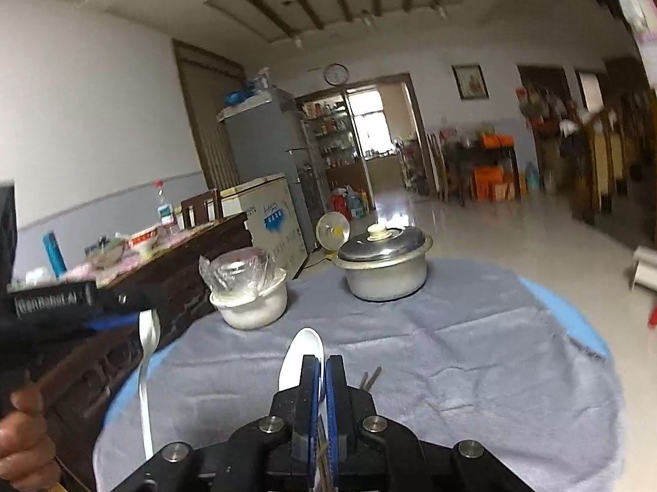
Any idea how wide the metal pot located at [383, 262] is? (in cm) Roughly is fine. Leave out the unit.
20
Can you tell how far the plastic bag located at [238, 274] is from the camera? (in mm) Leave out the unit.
620
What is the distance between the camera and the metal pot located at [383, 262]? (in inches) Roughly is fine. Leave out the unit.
23
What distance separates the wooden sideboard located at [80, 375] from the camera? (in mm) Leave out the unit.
440
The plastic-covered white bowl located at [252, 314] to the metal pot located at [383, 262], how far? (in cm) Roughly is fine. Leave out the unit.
29
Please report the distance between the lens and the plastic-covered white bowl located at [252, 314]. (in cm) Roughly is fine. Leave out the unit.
64
